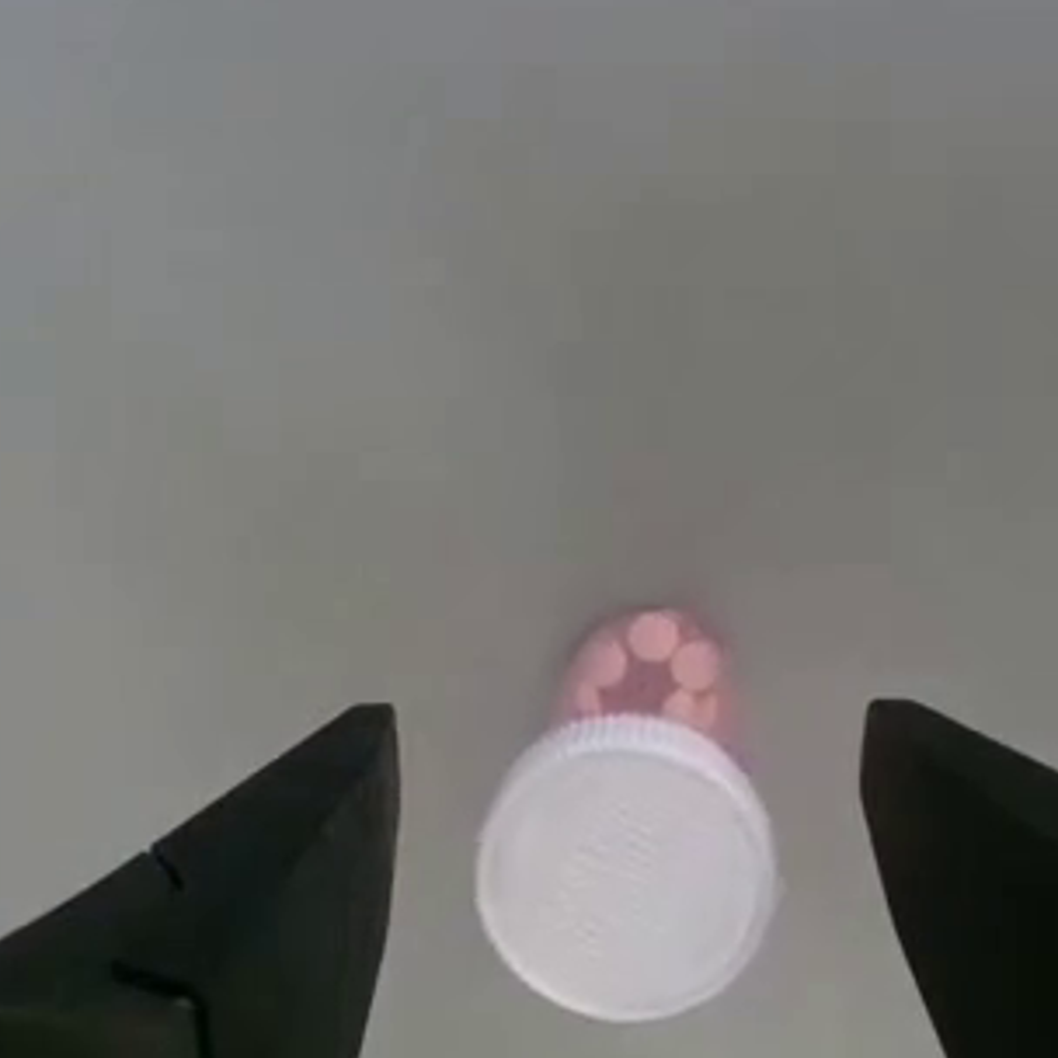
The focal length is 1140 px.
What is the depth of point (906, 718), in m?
0.105
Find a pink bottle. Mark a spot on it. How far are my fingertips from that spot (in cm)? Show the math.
Where the fingertips would meet: pixel (666, 771), depth ≈ 10.9 cm
Pink bottle: pixel (631, 861), depth ≈ 9.5 cm
Forward = object depth - fingertip depth = 9.5 - 10.9 = -1.4 cm
Right of the fingertips ≈ -0.4 cm
Down from the fingertips ≈ 0.5 cm
Distance = sqrt(forward^2 + right^2 + down^2) = sqrt((-1.4)^2 + (-0.4)^2 + 0.5^2) = 1.5 cm
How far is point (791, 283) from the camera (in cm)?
14.6
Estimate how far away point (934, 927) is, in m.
0.095
